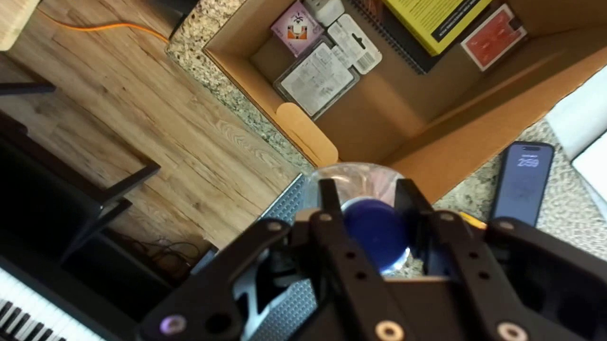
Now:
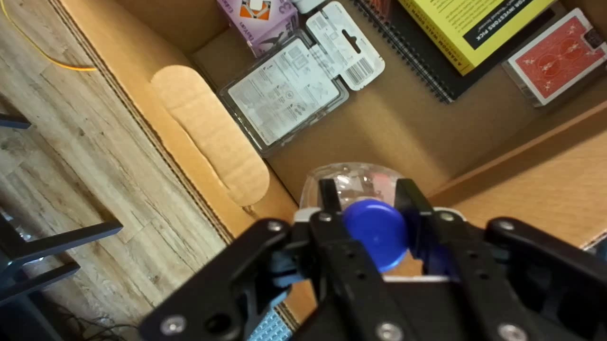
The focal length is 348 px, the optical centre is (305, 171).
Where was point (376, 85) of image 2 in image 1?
[377, 69]
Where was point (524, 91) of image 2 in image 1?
[470, 63]
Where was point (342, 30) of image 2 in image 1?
[352, 34]
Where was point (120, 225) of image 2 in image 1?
[158, 166]
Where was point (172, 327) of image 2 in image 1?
on the gripper
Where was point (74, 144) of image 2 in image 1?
[101, 101]
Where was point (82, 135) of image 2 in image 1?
[106, 92]
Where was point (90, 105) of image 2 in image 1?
[106, 63]
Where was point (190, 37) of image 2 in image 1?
[251, 50]
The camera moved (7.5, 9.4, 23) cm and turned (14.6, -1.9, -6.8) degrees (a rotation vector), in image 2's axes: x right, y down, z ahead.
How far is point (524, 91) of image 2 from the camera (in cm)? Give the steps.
In image 1: (470, 63)
Lens distortion: small
Corrected for the turn = (470, 63) rotated by (-14.6, 1.9, 6.8) degrees = (484, 174)
Parallax in y = 174 - 91 = 83 px
Pixels from centre = 174 - 171 = 3 px
Depth = (focal length × move down - pixels from centre × move ahead) / parallax = (348 × 9.4 - 3 × 23) / 83 = (3271.2 - 69) / 83 = 3202.2 / 83 = 38.6 cm
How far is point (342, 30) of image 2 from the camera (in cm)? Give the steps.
In image 1: (352, 34)
Lens distortion: small
Corrected for the turn = (352, 34) rotated by (-14.6, 1.9, 6.8) degrees = (371, 135)
Parallax in y = 135 - 30 = 105 px
Pixels from centre = 135 - 171 = -36 px
Depth = (focal length × move down - pixels from centre × move ahead) / parallax = (348 × 9.4 - (-36) × 23) / 105 = (3271.2 - (-828)) / 105 = 4099.2 / 105 = 39.0 cm
